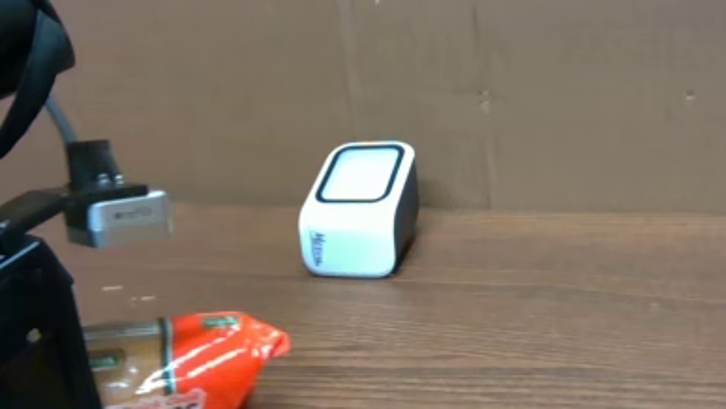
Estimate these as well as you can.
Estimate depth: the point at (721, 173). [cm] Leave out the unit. 53.2
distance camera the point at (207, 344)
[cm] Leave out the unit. 35.4
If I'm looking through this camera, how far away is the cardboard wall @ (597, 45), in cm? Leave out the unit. 54.1
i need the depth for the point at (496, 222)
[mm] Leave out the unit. 612
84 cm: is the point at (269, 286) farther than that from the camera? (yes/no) no
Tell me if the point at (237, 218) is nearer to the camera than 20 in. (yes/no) no
